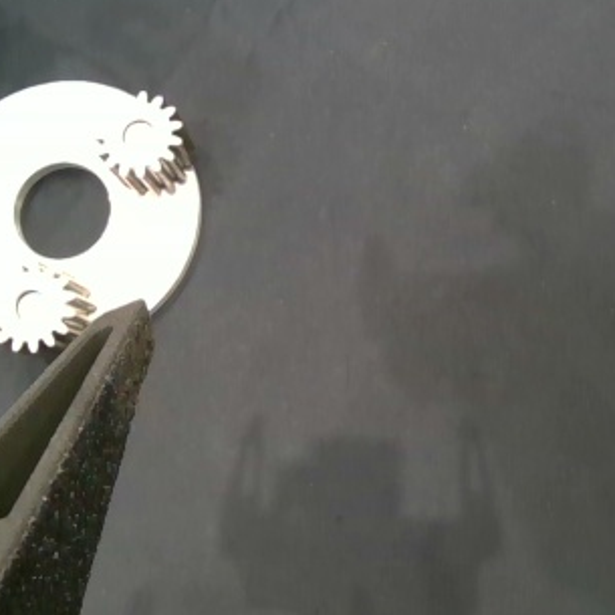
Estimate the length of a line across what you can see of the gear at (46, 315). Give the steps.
Physical size ≈ 4.1 cm
Edge pixels: (30, 351), (65, 274)
Apparent size = √((65 - 30)² + (351 - 274)²) = 85 px
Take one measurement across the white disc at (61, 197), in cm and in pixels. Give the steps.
Physical size ≈ 10.2 cm
Edge pixels: (47, 85), (72, 275)
Apparent size = √((72 - 47)² + (275 - 85)²) = 192 px
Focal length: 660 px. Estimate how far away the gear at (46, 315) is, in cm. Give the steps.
Distance = focal length · physical size / apparent size = 660 · 4.1 / 85 = 31.8 cm
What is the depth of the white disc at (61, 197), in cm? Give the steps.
Distance = focal length · physical size / apparent size = 660 · 10.2 / 192 = 35.1 cm
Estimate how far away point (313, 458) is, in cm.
31.8
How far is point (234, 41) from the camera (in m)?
0.345
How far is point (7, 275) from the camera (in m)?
0.326
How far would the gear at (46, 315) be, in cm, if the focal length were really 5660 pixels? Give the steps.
Distance = focal length · physical size / apparent size = 5660 · 4.1 / 85 = 273.0 cm
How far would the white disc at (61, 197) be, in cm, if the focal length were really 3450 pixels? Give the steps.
Distance = focal length · physical size / apparent size = 3450 · 10.2 / 192 = 183.3 cm
